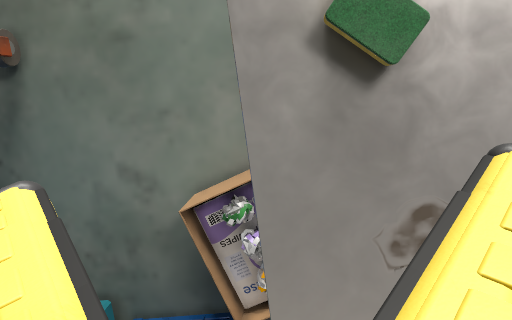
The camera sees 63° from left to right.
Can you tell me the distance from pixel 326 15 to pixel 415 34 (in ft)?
0.313

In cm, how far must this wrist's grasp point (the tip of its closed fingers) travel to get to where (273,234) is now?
41.8

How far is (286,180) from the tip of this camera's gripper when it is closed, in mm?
399

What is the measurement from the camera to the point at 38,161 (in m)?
1.434

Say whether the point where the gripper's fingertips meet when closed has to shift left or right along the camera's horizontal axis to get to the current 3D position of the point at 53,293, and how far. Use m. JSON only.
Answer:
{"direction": "left", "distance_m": 0.038}

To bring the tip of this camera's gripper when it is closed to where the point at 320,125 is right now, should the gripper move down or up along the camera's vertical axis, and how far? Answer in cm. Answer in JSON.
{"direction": "up", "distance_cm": 5.5}

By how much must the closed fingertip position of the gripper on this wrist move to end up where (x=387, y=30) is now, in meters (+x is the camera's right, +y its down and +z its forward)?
(0.138, -0.151, 0.327)

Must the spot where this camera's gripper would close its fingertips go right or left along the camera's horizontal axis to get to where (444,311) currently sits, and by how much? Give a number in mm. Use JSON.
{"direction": "right", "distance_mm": 28}

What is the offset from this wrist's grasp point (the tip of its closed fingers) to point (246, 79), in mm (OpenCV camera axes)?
(-12, -109, 381)

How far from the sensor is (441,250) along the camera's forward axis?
0.076 m

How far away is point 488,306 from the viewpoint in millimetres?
63

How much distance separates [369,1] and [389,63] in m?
0.068

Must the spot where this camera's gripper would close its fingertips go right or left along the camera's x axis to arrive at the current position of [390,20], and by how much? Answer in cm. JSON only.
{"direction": "right", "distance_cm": 14.1}

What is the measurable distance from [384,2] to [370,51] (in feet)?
0.167

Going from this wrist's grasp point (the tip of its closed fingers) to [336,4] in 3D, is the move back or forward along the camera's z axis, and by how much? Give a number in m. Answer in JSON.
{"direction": "forward", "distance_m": 0.327}

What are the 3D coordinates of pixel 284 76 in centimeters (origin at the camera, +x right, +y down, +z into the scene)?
(3.3, -9.8, 49.4)

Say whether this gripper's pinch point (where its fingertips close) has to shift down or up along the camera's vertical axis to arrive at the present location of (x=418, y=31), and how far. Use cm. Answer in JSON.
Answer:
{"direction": "up", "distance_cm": 14.9}

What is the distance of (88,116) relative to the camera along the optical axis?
4.565 feet

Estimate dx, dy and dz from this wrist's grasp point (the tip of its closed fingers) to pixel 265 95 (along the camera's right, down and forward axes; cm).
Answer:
(1.0, -9.0, 38.2)

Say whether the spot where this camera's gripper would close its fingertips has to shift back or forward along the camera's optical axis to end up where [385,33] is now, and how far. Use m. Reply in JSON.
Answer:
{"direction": "forward", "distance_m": 0.328}
